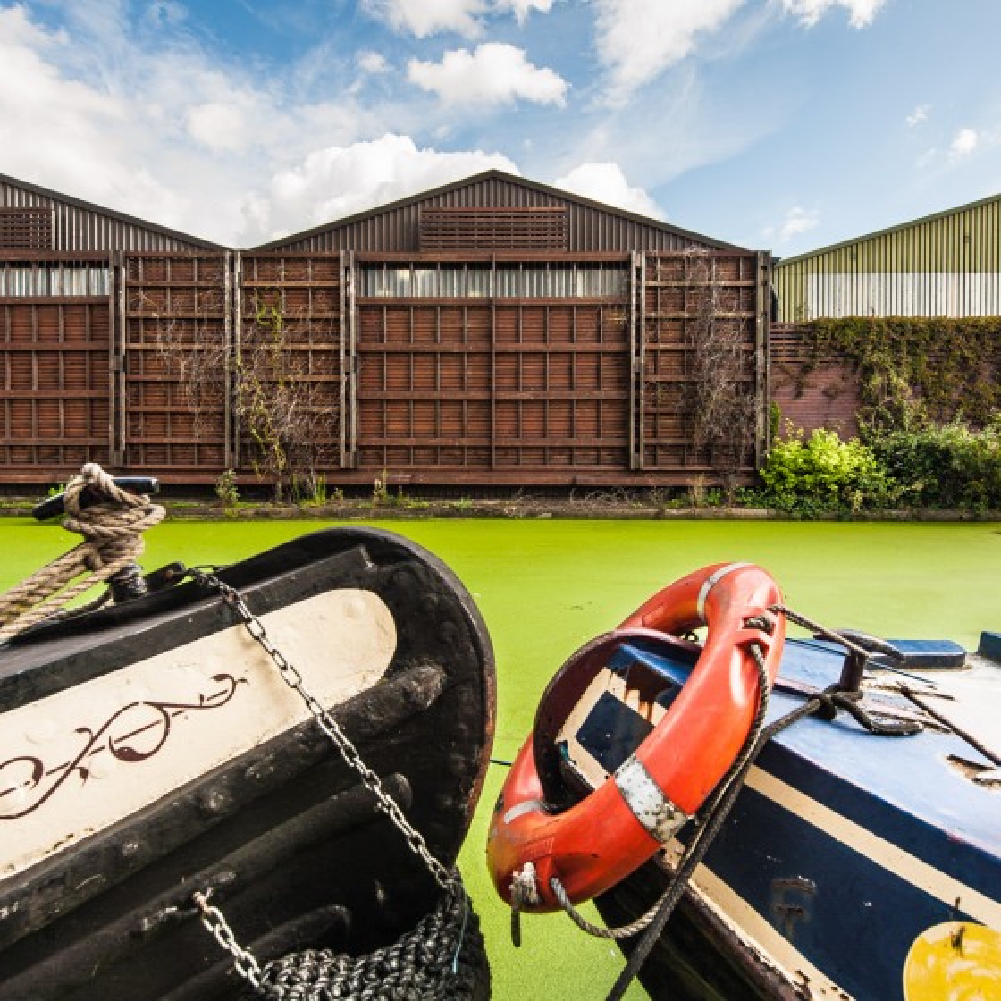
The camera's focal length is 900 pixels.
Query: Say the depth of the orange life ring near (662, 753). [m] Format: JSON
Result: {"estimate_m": 1.55}
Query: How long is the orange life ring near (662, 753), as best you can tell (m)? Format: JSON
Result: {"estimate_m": 0.72}
